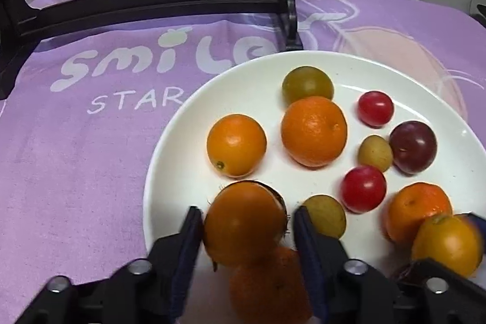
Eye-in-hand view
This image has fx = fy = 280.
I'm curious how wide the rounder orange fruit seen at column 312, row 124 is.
Approximately 43 millimeters.

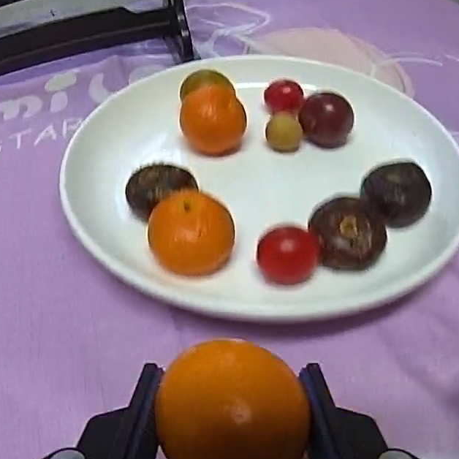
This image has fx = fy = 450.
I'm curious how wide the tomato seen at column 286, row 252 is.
Approximately 31 millimeters.

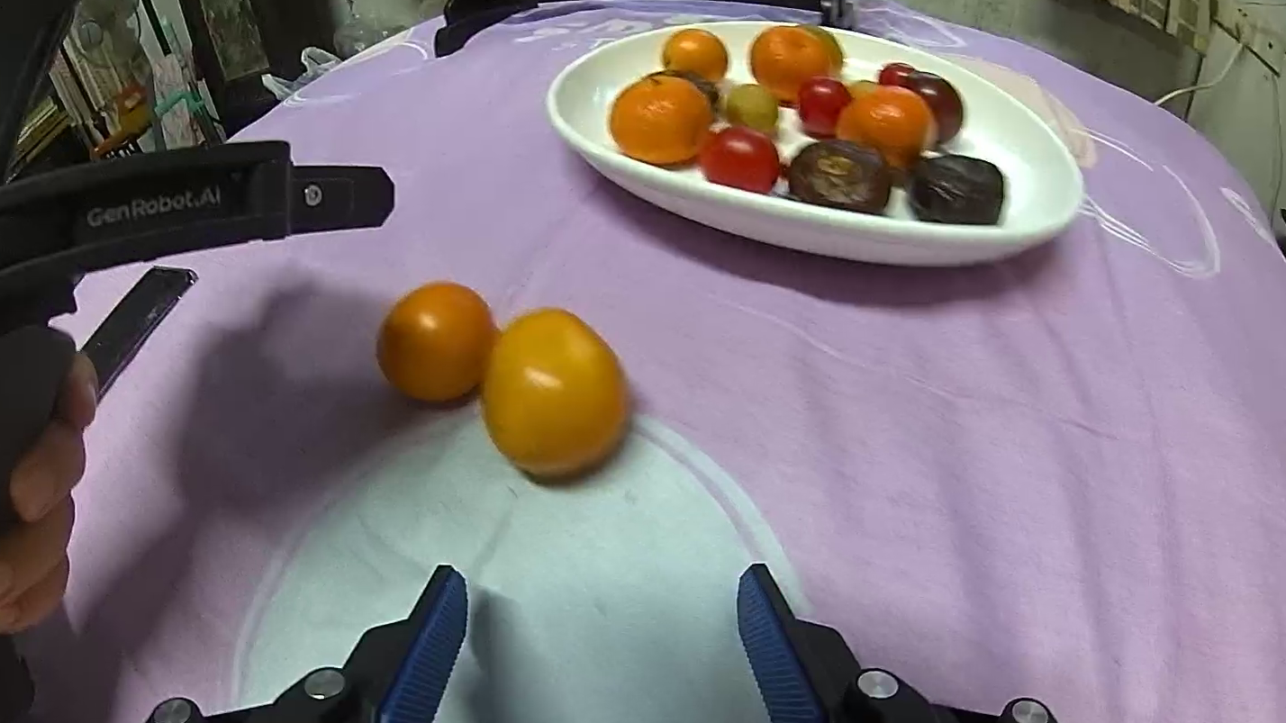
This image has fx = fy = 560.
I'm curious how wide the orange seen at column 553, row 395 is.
Approximately 40 millimeters.

